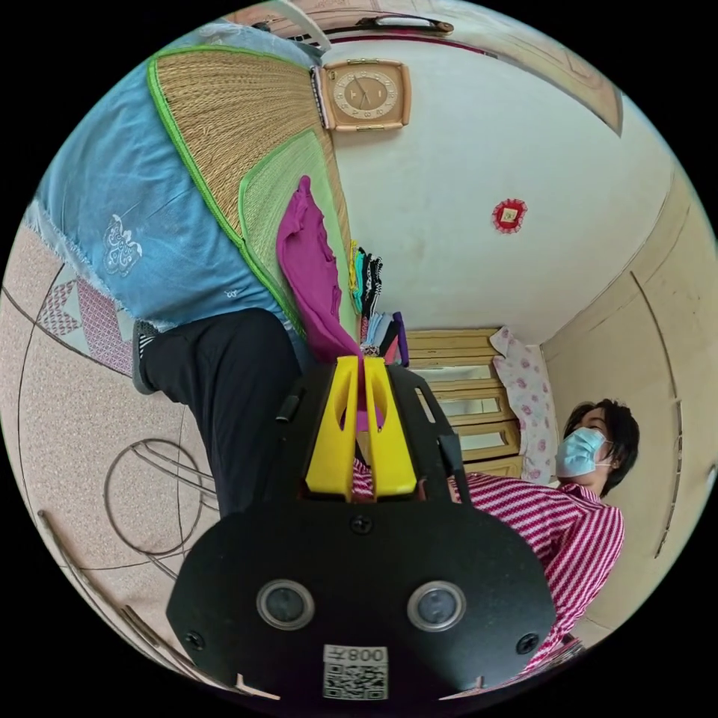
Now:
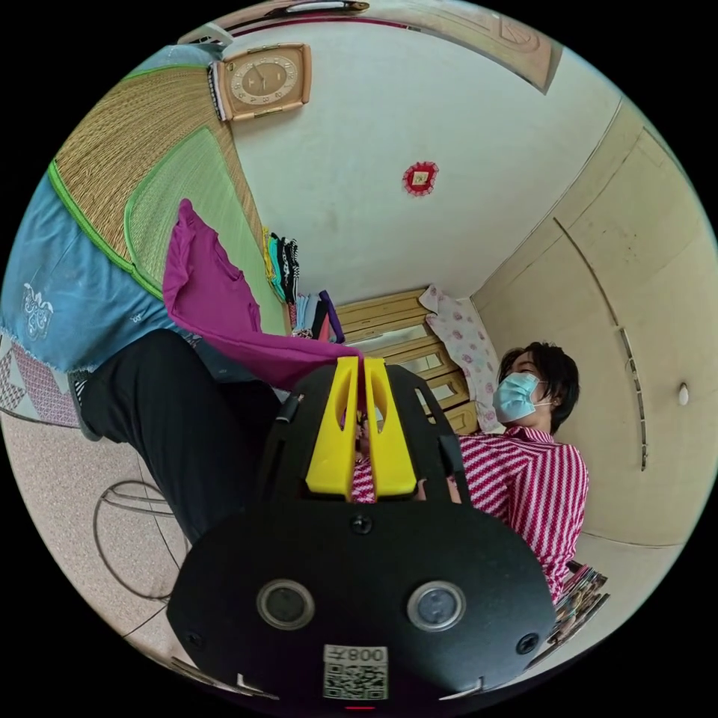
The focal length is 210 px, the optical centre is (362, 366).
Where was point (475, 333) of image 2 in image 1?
[539, 385]
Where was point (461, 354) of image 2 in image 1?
[521, 404]
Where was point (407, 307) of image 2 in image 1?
[476, 345]
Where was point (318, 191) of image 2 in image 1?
[409, 215]
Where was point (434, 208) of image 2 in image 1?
[518, 247]
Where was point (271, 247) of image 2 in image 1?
[358, 261]
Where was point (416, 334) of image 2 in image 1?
[479, 374]
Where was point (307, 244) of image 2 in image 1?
[391, 265]
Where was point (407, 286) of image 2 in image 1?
[479, 323]
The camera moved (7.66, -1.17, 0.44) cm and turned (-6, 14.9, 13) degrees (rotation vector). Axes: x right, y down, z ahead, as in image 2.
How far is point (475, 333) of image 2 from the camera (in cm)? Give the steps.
Same point in image 1: (539, 385)
Lens distortion: too large to triangulate
Depth ≈ 302.6 cm
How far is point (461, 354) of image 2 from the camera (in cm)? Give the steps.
Same point in image 1: (521, 404)
Lens distortion: too large to triangulate
Depth ≈ 282.0 cm
